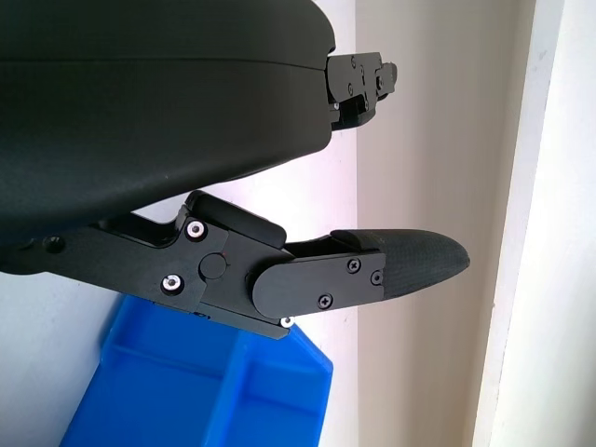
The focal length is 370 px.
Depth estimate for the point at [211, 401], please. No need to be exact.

about 14 cm

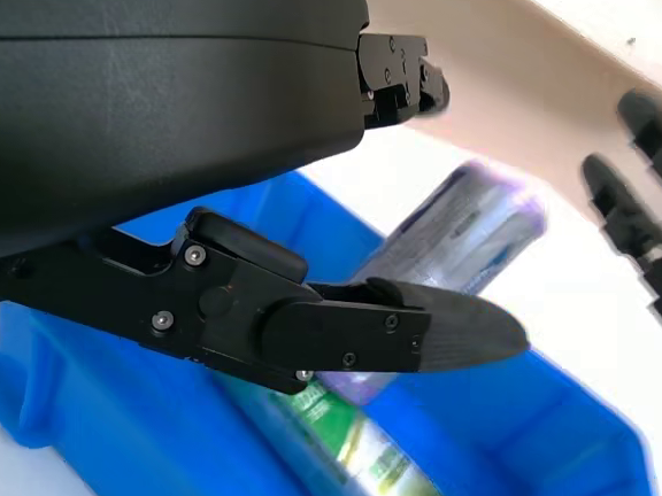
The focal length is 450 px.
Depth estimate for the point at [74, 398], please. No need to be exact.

about 13 cm

